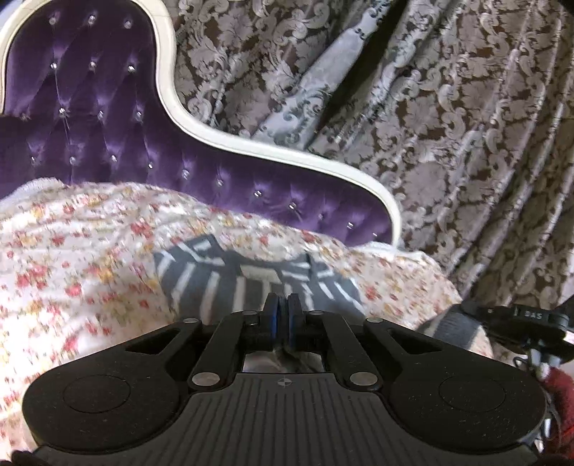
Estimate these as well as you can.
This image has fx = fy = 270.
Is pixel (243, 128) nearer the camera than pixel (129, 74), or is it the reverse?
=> pixel (129, 74)
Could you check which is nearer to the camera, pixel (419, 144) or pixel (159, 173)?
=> pixel (159, 173)
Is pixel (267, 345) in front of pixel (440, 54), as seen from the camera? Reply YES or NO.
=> YES
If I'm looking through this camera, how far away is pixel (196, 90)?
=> 56.2 cm
